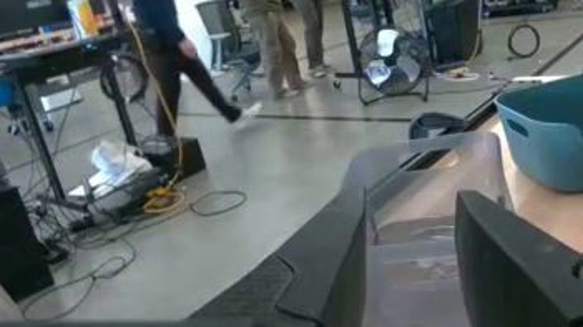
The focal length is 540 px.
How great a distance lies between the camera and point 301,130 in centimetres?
339.7

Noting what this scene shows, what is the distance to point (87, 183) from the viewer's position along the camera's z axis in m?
3.252

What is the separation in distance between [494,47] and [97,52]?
254.9 cm

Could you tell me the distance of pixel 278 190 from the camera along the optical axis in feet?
8.849

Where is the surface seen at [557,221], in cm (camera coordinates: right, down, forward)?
(20.4, 4.5, 39.4)

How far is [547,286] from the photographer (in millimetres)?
65

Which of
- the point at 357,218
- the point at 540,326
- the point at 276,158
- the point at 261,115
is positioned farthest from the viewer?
the point at 261,115

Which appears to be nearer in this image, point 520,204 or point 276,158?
point 520,204

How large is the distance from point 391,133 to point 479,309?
2.831 metres

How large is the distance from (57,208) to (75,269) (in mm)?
678

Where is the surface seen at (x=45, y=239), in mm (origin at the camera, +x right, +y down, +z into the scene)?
(-1161, 357, 2779)

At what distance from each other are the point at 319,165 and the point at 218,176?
0.649 metres

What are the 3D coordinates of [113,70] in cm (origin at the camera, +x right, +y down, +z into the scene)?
(-99.9, -53.7, 318.0)

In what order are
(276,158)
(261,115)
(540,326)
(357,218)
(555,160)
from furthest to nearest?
(261,115)
(276,158)
(555,160)
(357,218)
(540,326)

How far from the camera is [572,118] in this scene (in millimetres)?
497

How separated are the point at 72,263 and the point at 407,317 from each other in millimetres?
2643

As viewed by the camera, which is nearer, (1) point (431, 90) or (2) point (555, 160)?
(2) point (555, 160)

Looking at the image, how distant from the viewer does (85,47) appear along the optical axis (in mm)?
2924

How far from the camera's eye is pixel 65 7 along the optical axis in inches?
111.38

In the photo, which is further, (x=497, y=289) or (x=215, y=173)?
(x=215, y=173)

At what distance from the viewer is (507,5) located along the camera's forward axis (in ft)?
13.567

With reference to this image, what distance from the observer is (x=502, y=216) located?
0.088 metres

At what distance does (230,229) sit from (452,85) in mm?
1639
